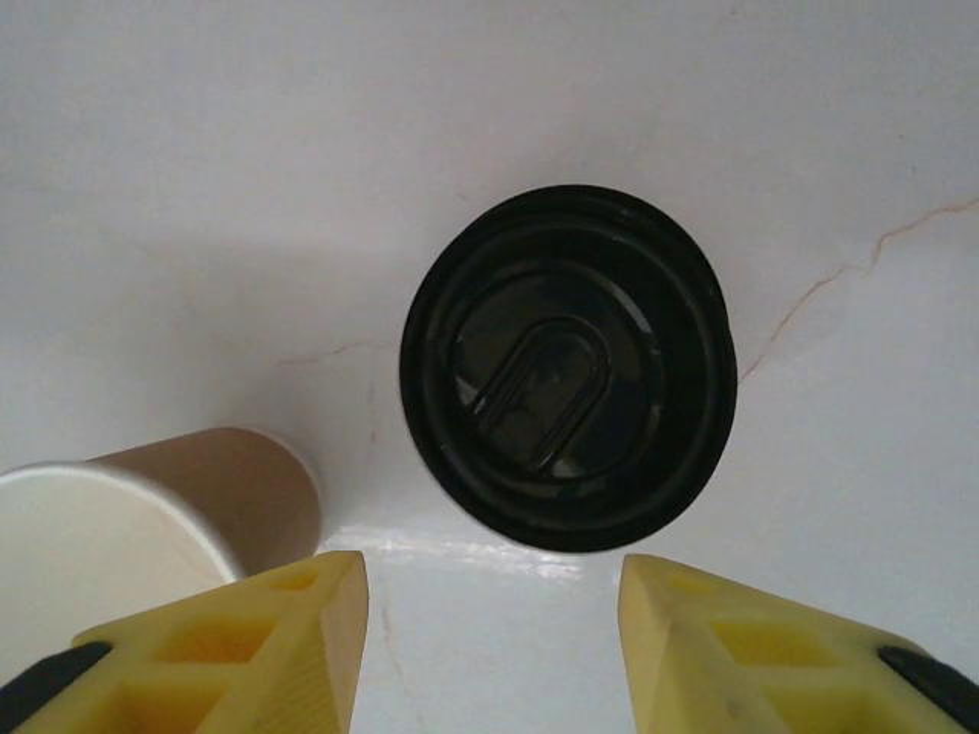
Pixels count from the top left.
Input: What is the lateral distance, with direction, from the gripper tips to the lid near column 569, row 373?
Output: 23 mm to the right.
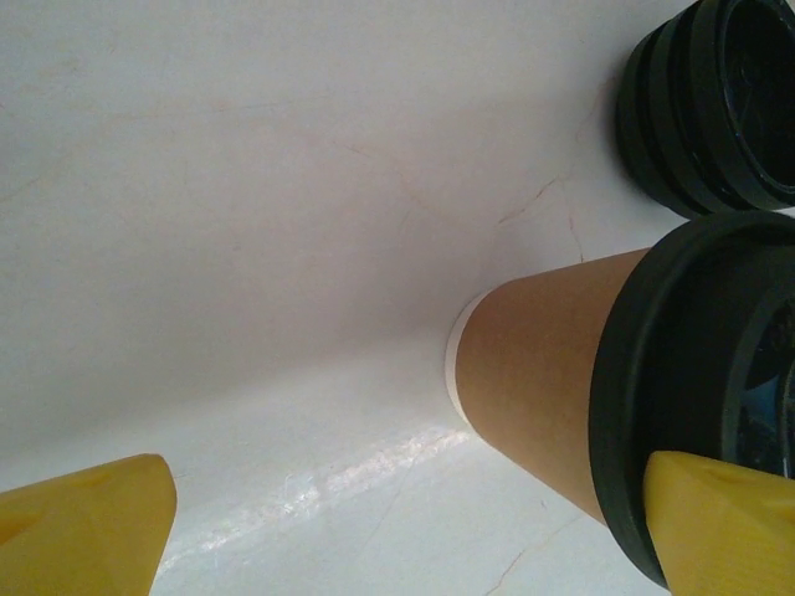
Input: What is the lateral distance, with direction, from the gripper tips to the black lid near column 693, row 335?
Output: 54 mm to the right.
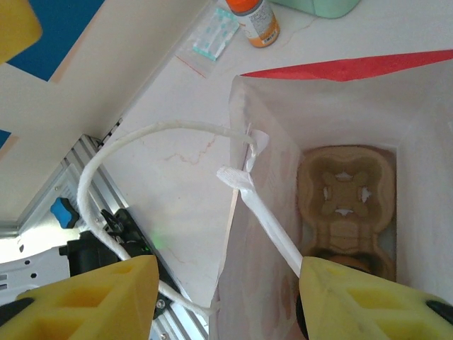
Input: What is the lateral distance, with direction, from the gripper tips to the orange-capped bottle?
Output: 42 mm to the right.
